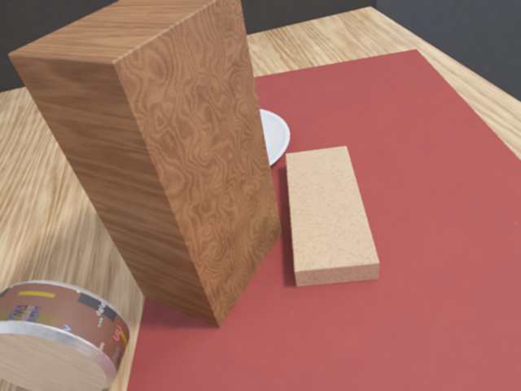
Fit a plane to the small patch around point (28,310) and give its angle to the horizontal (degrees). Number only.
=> 10
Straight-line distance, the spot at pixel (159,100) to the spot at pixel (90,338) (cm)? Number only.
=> 13.9
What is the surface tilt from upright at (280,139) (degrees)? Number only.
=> 63
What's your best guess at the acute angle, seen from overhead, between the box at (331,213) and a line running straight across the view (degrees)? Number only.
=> 90
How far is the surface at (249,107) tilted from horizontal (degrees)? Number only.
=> 90
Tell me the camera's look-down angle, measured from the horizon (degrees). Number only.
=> 39
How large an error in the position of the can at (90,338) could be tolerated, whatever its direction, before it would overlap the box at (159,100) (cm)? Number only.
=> 3.6
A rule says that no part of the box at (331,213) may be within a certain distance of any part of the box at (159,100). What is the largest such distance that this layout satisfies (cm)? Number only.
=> 0.9
